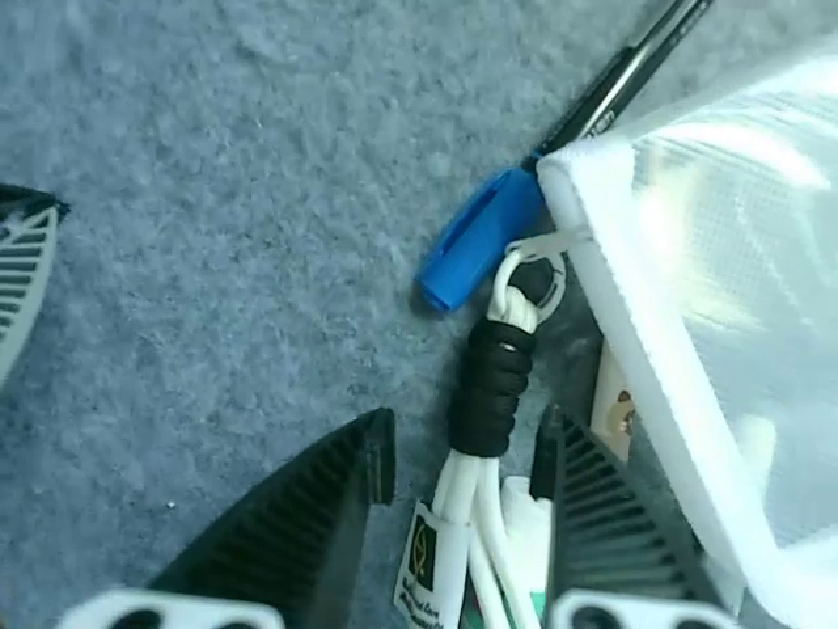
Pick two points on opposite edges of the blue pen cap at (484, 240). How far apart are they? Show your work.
Real size ≈ 1.6 cm
Opposite edges: (456, 217), (502, 256)
Size in the image = sqrt((502 - 456)^2 + (256 - 217)^2) = 60 px
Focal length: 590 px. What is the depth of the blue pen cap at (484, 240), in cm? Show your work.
Distance = focal length * real size / size in the image = 590 * 1.6 / 60 = 15.7 cm
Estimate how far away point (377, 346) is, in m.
0.161
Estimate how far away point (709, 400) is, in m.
0.130
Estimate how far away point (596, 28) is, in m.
0.158
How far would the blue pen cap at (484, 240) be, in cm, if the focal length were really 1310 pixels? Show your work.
Distance = focal length * real size / size in the image = 1310 * 1.6 / 60 = 34.9 cm
